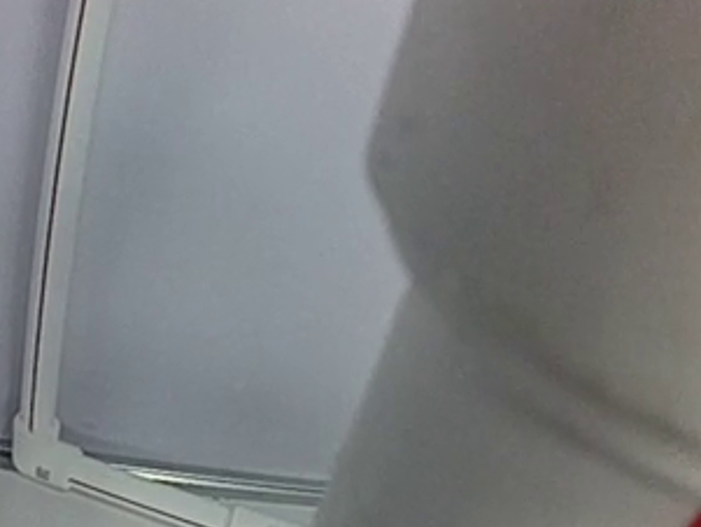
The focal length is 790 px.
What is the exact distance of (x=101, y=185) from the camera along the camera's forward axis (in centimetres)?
49.7

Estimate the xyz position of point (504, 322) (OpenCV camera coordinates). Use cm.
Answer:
(0.9, 0.4, 4.8)

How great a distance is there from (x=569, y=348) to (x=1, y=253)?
1.711 ft

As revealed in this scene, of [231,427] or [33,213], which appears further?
[231,427]

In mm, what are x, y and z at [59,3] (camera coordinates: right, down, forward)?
(-175, -160, 443)

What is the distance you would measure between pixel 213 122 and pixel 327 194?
9.3 centimetres

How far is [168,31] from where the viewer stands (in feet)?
1.525

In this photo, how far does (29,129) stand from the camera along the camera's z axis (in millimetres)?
471

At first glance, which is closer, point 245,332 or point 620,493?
point 620,493

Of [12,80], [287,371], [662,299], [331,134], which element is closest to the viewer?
[662,299]

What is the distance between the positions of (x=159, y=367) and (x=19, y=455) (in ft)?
0.409

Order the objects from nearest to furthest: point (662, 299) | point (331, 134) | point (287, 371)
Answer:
point (662, 299) < point (331, 134) < point (287, 371)

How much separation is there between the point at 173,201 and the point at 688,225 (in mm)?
491

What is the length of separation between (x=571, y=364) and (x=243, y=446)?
0.592m

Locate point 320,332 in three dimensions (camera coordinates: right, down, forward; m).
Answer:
(-0.022, 0.050, 0.580)

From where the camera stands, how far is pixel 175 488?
0.581 metres

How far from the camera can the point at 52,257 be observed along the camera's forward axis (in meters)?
0.498

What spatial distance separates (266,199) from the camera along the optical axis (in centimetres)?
52.6

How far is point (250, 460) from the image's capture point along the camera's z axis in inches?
24.44

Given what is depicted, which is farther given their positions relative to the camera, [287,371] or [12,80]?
[287,371]

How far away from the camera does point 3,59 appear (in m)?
0.448

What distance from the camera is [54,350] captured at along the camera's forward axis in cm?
52.1

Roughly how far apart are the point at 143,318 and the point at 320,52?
22.1 centimetres
